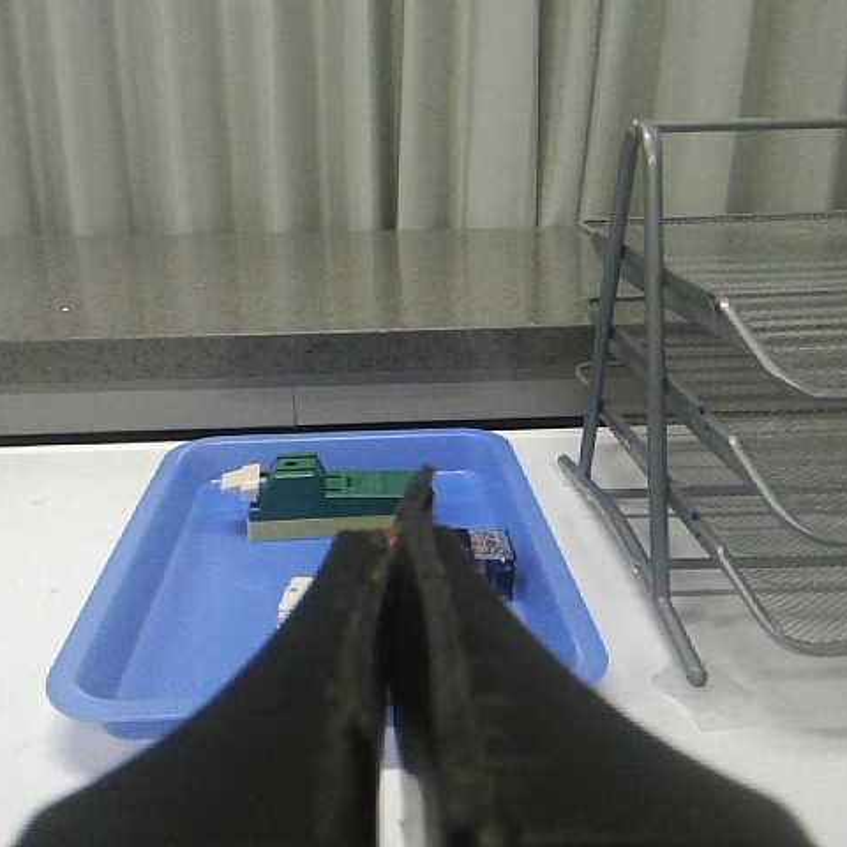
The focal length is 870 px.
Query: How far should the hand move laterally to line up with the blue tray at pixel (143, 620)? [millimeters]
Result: left 128 mm
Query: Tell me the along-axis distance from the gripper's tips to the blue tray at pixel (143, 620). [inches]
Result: 11.8 in
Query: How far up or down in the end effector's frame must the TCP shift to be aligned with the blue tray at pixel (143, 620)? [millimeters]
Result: down 210 mm
